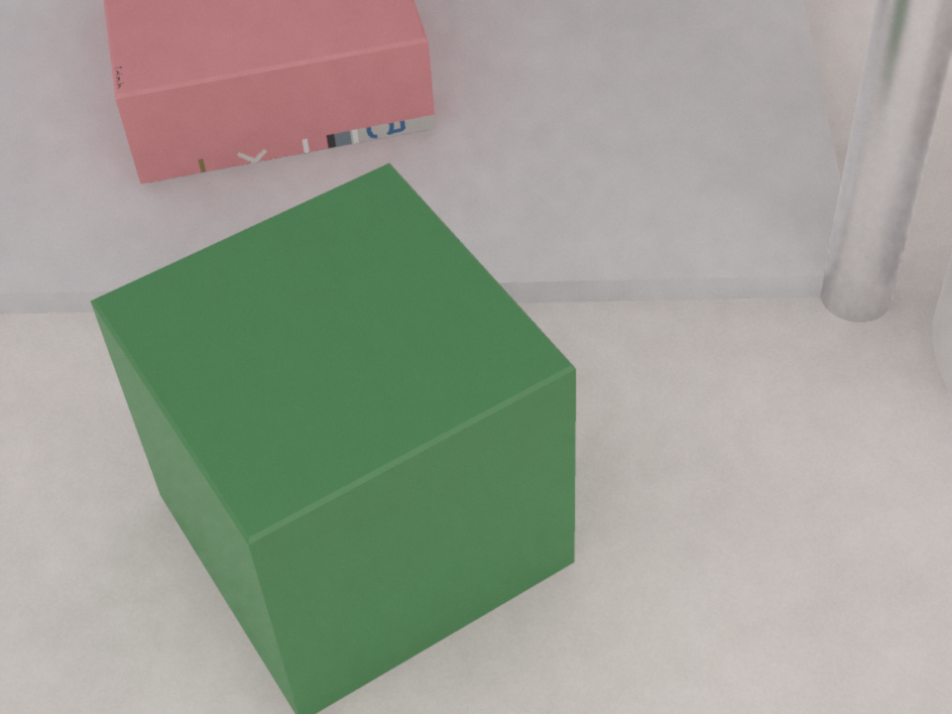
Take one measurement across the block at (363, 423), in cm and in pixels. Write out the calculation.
True span ≈ 8.7 cm
Endpoints: (249, 228), (477, 618)
Span in the image = √((477 − 249)² + (618 − 228)²) = 452 px
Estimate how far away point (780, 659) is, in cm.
28.9
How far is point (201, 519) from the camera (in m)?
0.27
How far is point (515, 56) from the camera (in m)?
0.40
